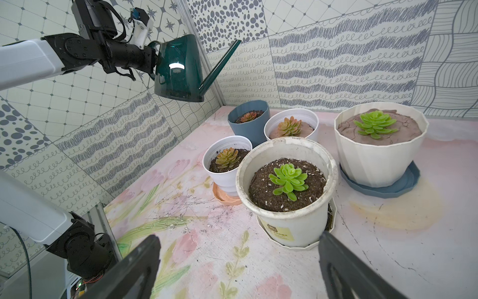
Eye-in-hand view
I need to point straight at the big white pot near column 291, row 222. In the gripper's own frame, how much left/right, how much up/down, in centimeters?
7.8cm to the right, 11.2cm down
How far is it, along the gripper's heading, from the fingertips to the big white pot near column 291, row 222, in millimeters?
108mm
